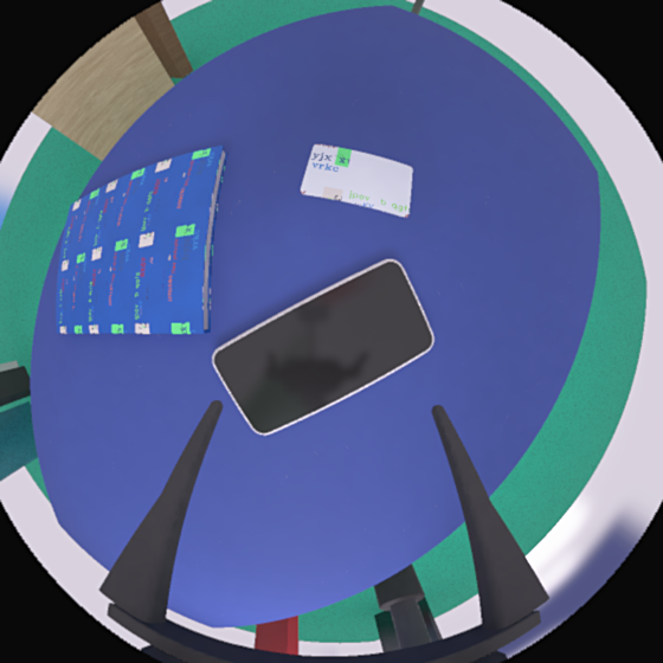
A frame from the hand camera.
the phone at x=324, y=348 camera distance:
0.155 meters
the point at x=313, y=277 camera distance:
0.159 meters
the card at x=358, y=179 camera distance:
0.154 meters
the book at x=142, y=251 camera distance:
0.134 meters
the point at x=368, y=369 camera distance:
0.159 meters
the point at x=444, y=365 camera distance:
0.172 meters
